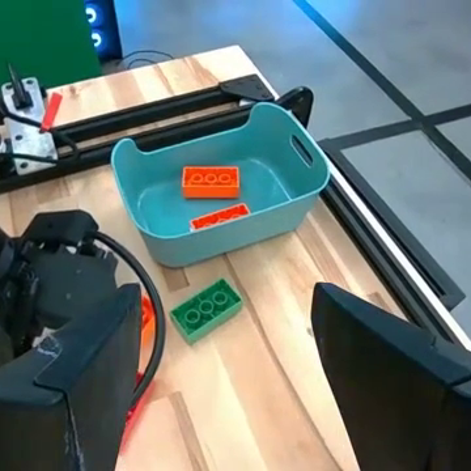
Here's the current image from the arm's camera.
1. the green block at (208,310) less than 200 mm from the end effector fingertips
No.
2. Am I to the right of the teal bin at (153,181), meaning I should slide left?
Yes.
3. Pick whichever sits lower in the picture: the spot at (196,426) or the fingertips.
The spot at (196,426).
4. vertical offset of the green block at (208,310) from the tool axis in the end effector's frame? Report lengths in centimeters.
down by 16
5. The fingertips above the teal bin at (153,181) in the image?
No.
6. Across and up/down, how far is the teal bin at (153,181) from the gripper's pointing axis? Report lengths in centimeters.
left by 6, then down by 7
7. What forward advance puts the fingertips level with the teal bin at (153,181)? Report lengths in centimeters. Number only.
40
